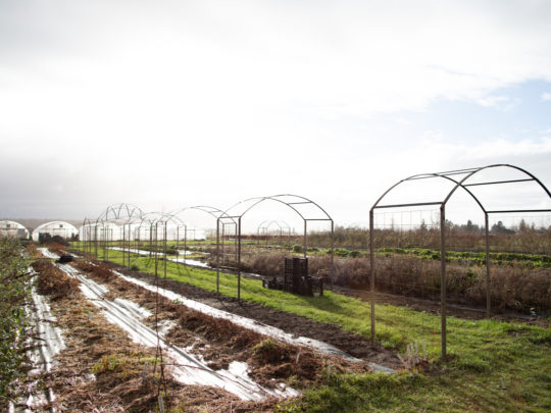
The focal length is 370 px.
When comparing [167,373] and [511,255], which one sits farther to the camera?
[511,255]

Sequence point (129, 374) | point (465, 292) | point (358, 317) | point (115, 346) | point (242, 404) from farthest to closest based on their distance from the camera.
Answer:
point (465, 292) > point (358, 317) > point (115, 346) > point (129, 374) > point (242, 404)

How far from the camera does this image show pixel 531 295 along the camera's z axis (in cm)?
965

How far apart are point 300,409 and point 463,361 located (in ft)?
9.82

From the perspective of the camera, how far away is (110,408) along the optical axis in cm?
439

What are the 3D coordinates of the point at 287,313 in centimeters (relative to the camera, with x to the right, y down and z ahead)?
(28, 260, 903)

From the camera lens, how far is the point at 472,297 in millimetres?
10218

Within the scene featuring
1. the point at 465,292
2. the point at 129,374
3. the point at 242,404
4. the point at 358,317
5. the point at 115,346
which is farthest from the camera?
the point at 465,292

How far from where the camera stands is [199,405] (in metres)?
4.37

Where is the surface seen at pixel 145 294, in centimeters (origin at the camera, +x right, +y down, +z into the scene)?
(-394, 267, 1121)

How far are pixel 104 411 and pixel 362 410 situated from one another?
2991 mm

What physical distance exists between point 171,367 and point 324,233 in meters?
23.1

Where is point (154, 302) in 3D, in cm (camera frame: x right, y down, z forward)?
(-331, 263, 1012)

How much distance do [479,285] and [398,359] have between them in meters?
5.44

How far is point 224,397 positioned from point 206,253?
2317cm

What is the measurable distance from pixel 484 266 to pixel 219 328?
8.83 metres

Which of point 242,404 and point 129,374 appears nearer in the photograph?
point 242,404

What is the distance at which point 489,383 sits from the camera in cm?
502

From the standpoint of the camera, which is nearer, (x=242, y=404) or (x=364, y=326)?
(x=242, y=404)

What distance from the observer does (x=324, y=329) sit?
7.60 m

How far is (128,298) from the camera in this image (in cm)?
1088

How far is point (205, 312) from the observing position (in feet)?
29.8

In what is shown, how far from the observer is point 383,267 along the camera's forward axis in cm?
1245
